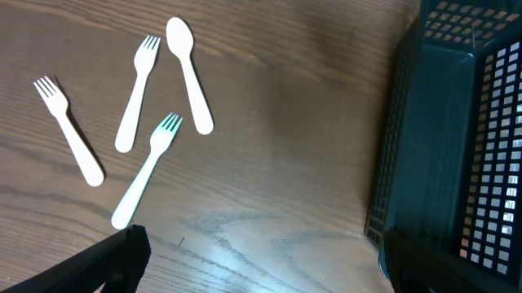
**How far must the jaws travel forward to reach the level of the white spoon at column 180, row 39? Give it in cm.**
Around 30.6 centimetres

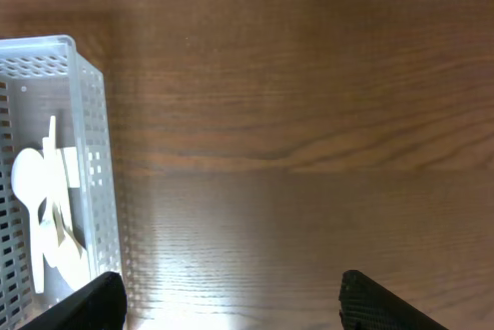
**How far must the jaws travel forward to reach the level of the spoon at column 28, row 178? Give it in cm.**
Around 25.2 centimetres

